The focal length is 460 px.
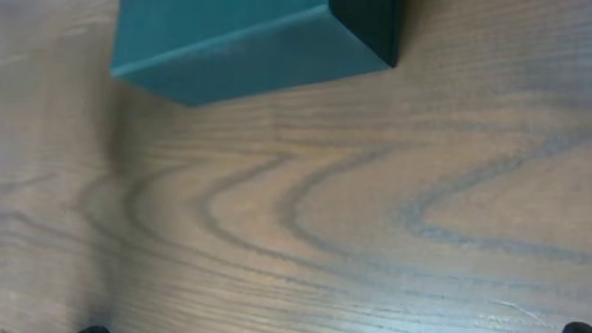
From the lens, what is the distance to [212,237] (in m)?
0.38

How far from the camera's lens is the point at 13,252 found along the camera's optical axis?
604 millimetres

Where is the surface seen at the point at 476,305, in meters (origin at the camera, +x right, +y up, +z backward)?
(0.099, -0.076, -0.237)

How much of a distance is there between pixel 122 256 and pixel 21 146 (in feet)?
0.98

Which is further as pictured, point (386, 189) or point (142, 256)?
point (142, 256)

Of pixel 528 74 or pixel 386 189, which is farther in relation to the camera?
pixel 386 189

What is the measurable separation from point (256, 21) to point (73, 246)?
373 millimetres

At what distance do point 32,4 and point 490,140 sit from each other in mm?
706

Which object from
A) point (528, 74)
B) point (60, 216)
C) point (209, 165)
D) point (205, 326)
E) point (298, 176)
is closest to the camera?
point (528, 74)

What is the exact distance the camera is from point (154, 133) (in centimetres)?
45.4

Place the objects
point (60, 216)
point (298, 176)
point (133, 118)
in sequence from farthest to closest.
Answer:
1. point (60, 216)
2. point (133, 118)
3. point (298, 176)

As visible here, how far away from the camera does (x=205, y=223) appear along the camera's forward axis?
38.6 cm

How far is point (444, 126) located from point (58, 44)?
0.55 m

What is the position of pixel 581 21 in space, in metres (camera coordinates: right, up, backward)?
(0.151, 0.077, -0.233)

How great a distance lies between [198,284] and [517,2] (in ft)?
1.01

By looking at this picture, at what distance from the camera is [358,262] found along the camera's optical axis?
0.945 ft

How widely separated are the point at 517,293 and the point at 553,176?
64 mm

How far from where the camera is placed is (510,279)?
0.753 feet

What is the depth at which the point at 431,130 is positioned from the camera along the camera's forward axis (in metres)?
0.27

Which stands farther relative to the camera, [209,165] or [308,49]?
[209,165]

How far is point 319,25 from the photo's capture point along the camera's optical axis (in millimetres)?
253

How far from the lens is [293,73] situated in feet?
1.06

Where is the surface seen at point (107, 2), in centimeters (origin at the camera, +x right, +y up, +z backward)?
(-22.1, 19.2, -56.1)
